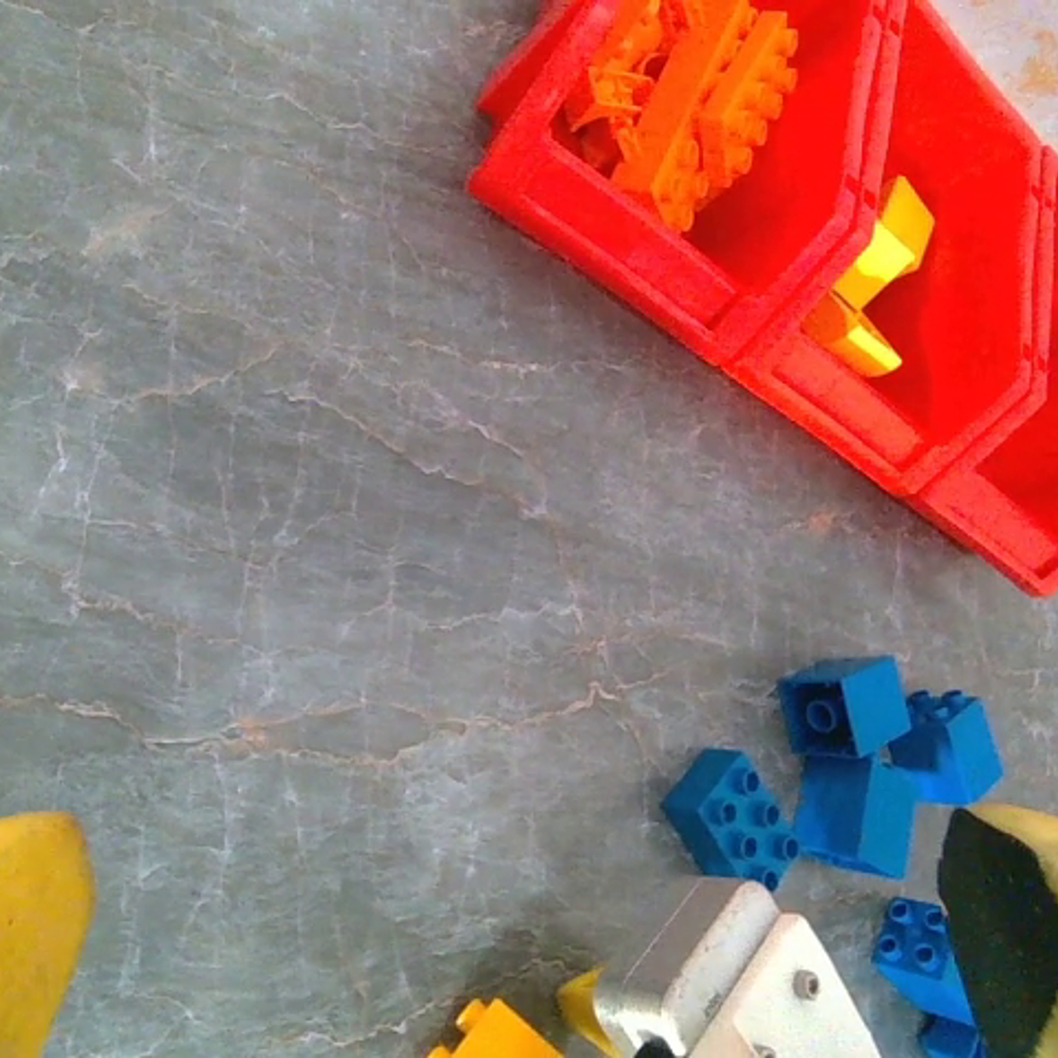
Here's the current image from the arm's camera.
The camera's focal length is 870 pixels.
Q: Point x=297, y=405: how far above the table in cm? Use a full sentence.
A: Point x=297, y=405 is 0.0 cm above the table.
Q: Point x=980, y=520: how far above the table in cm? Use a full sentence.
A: Measured up from the table, point x=980, y=520 is at 3.5 cm.
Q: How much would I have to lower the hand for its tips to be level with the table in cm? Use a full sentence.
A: To bring its tips level with the table, the hand must descend 16.2 cm.
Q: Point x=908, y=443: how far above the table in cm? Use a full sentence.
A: Relative to the table, the height of point x=908, y=443 is 4.1 cm.
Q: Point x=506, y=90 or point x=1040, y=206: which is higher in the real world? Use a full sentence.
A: The one that's higher is point x=1040, y=206.
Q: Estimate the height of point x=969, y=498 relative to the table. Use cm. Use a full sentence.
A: Measured up from the table, point x=969, y=498 is at 3.9 cm.
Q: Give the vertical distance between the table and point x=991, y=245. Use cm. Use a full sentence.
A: Relative to the table, the height of point x=991, y=245 is 6.3 cm.
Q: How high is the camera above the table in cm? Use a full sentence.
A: The camera is 24.4 cm above the table.
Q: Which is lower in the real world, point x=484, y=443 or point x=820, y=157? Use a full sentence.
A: Of point x=484, y=443 and point x=820, y=157, point x=484, y=443 is lower.
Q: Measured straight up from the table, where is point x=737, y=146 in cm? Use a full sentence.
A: Measured up from the table, point x=737, y=146 is at 4.9 cm.
